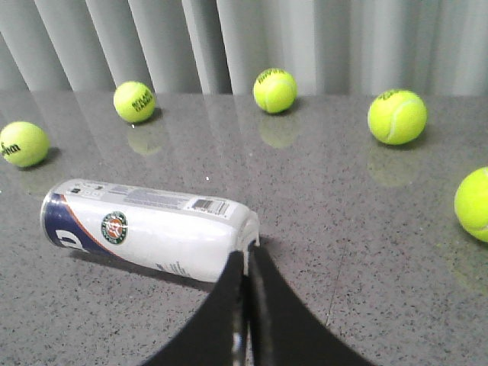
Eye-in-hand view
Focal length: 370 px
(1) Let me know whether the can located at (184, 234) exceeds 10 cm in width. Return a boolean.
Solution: false
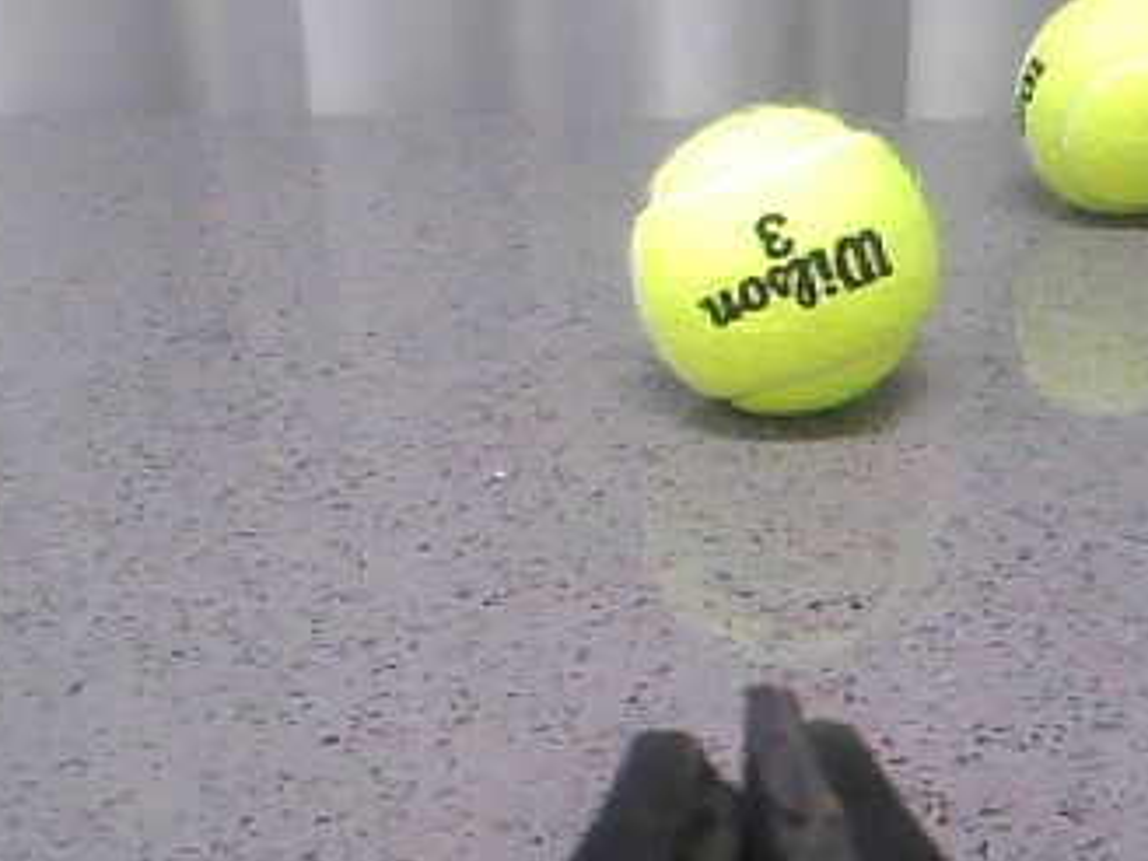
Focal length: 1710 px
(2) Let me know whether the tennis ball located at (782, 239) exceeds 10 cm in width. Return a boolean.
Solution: false
